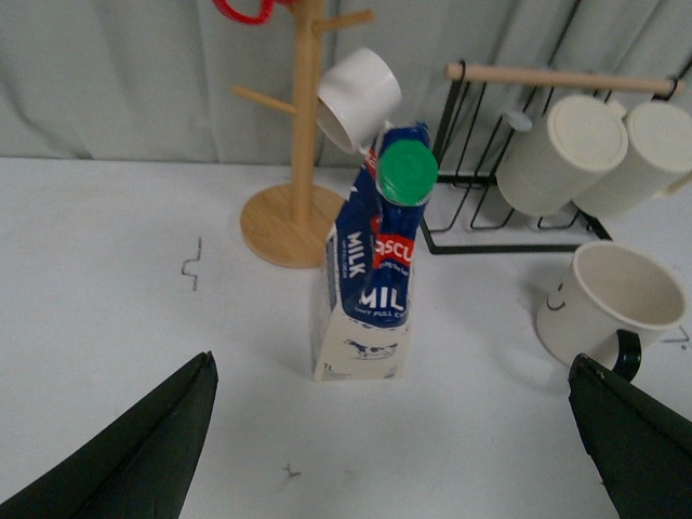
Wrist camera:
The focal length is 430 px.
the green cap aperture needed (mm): 30
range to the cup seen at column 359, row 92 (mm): 370
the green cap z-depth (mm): 216
